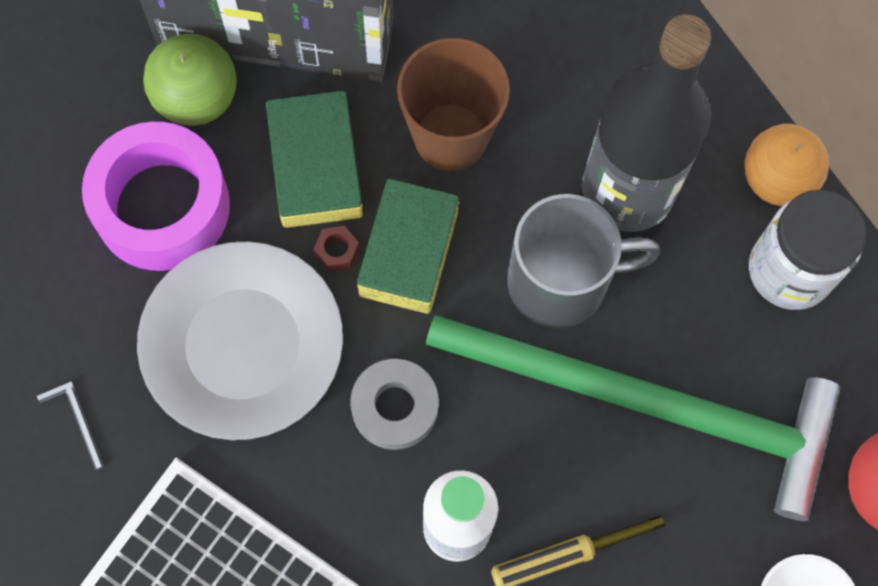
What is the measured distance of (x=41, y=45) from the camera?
1.21 meters

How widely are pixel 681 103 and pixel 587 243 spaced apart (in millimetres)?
226

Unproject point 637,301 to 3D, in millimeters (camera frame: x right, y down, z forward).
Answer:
(163, 7, 1147)

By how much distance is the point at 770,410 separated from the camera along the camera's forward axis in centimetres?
112.1

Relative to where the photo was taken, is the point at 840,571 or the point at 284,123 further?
the point at 284,123

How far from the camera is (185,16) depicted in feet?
3.75

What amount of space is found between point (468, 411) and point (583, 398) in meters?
0.09

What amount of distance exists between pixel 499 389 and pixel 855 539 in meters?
0.30

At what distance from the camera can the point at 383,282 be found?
111.1 centimetres

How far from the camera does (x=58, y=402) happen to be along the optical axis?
3.662 ft

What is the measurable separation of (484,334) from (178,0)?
363 millimetres

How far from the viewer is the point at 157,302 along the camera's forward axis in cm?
112.4

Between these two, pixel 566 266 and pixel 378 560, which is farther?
pixel 566 266

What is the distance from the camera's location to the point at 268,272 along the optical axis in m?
1.14

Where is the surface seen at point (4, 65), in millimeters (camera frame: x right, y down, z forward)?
(-376, -196, 1203)

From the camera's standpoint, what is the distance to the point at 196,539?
1.07m

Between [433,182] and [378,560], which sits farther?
[433,182]
